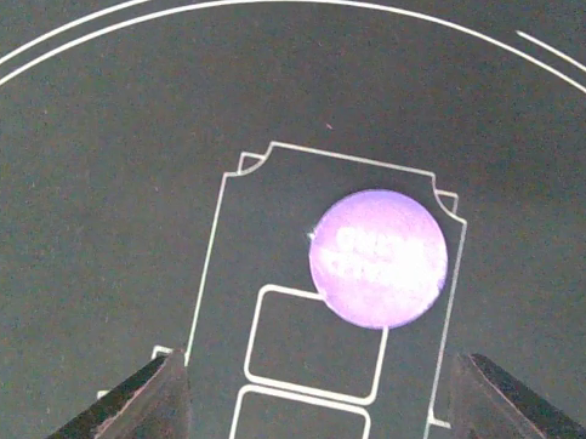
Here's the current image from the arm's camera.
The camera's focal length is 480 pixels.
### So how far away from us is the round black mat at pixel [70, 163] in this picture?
17.2 cm

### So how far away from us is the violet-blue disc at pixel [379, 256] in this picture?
16.0 cm

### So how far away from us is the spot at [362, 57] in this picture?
16.7 cm

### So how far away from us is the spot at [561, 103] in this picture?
16.3 cm

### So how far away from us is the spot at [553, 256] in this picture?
16.2 cm

